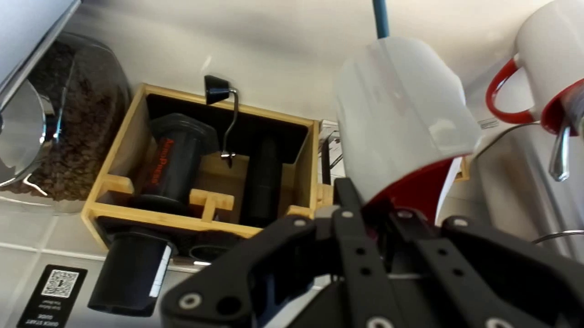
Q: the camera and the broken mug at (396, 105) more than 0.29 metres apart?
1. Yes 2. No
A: 2
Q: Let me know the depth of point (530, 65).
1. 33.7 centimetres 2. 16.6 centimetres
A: 1
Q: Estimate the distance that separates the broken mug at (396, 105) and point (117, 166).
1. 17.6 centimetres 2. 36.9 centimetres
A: 2
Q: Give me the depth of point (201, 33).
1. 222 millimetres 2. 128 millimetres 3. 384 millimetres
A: 3
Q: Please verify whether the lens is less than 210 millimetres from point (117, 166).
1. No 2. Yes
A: 1
